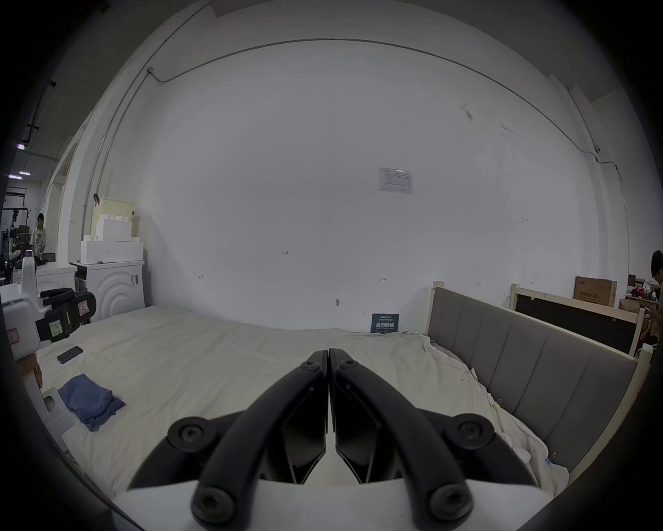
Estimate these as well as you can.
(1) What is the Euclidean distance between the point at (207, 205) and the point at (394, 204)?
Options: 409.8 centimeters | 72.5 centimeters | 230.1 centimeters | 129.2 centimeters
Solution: 129.2 centimeters
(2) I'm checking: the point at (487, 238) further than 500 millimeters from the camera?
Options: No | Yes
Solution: Yes
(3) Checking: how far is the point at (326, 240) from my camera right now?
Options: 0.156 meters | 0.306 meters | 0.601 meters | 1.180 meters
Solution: 1.180 meters
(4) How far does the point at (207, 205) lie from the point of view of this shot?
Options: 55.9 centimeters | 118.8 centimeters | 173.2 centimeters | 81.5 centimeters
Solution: 118.8 centimeters
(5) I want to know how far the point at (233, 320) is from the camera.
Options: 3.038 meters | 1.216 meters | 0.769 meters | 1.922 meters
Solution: 1.216 meters
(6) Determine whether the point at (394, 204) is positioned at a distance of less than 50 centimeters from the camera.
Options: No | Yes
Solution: No
